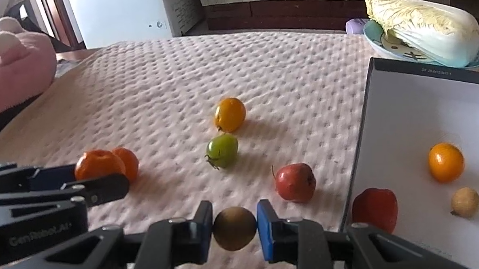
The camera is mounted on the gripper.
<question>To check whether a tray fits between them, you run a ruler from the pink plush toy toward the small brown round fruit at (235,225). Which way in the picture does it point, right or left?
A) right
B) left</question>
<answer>A</answer>
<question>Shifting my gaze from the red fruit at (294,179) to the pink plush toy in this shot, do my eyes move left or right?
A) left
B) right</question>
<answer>A</answer>
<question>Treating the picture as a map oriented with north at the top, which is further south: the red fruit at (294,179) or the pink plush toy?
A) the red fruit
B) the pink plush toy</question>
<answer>A</answer>
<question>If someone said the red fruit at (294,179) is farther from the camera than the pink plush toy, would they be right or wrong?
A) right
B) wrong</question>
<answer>B</answer>
